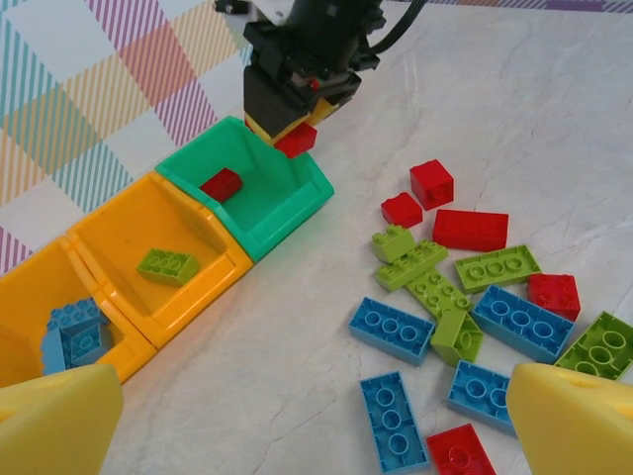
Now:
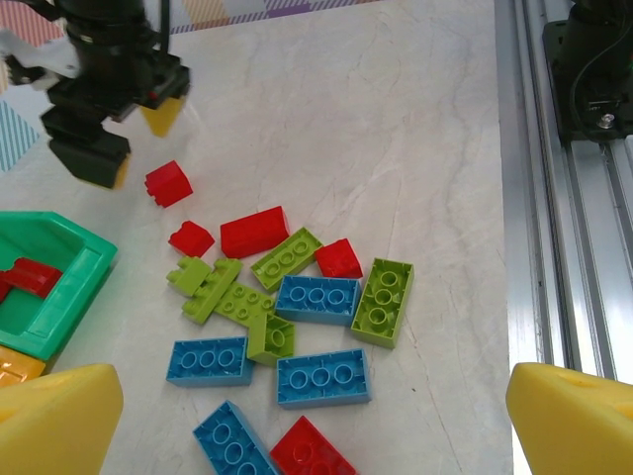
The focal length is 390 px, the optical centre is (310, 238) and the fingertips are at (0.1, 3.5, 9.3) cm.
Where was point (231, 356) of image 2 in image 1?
[414, 335]
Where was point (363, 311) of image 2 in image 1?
[567, 357]
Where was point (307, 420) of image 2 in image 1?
[473, 430]
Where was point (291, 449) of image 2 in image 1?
[448, 447]
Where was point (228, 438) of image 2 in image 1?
[390, 404]
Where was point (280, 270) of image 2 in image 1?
[484, 276]
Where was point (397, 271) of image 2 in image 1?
[627, 336]
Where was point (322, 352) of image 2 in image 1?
[508, 376]
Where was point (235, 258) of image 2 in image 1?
[444, 246]
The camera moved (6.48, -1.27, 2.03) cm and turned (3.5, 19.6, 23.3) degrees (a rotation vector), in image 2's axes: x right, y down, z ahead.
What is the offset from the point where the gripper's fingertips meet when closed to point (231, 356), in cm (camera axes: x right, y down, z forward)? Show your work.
Same point in image 1: (414, 335)
Lens distortion: small
Corrected for the turn = (414, 335) rotated by (-3.5, -19.6, -23.3) degrees = (316, 334)
Parallax in x = 316 - 231 = 85 px
Pixels from centre = 316 - 310 = 6 px
Depth = (focal length * move right - pixels from centre * move ahead) / parallax = (390 * 6.48 - 6 * 2.03) / 85 = (2527.2 - 12.18) / 85 = 2515.02 / 85 = 29.6 cm
Right of the camera = (x - centre x) * depth / focal length = (231 - 310) * 29.6 / 390 = -6.0 cm
Down from the camera = (y - centre y) * depth / focal length = (356 - 238) * 29.6 / 390 = 9.0 cm
From the fingertips = (right, down, depth) - fingertips = (-6.0, 9.0, 29.6) - (0.1, 3.5, 9.3) = (-6.1, 5.5, 20.3) cm
Is that point where the fingertips would close? no
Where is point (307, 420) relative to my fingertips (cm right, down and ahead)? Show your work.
Same point in image 1: (473, 430)
Lens distortion: small
Corrected for the turn = (473, 430) rotated by (-3.5, -19.6, -23.3) degrees = (397, 389)
Parallax in x = 397 - 307 = 90 px
Pixels from centre = 397 - 310 = 87 px
Depth = (focal length * move right - pixels from centre * move ahead) / parallax = (390 * 6.48 - 87 * 2.03) / 90 = (2527.2 - 176.61) / 90 = 2350.59 / 90 = 26.1 cm
Right of the camera = (x - centre x) * depth / focal length = (307 - 310) * 26.1 / 390 = -0.2 cm
Down from the camera = (y - centre y) * depth / focal length = (420 - 238) * 26.1 / 390 = 12.2 cm
From the fingertips = (right, down, depth) - fingertips = (-0.2, 12.2, 26.1) - (0.1, 3.5, 9.3) = (-0.3, 8.7, 16.8) cm
Is that point where the fingertips would close? no
